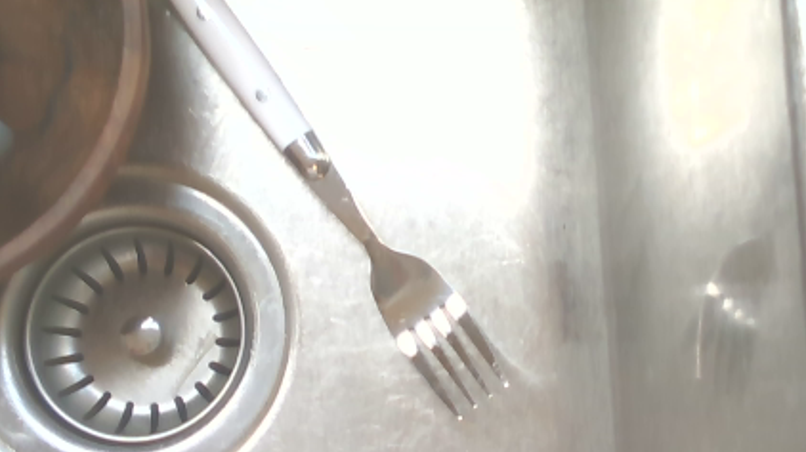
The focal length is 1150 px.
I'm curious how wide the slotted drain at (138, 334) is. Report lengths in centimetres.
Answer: 7.7
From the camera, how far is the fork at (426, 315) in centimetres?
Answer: 41.0
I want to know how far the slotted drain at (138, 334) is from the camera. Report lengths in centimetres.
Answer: 41.4
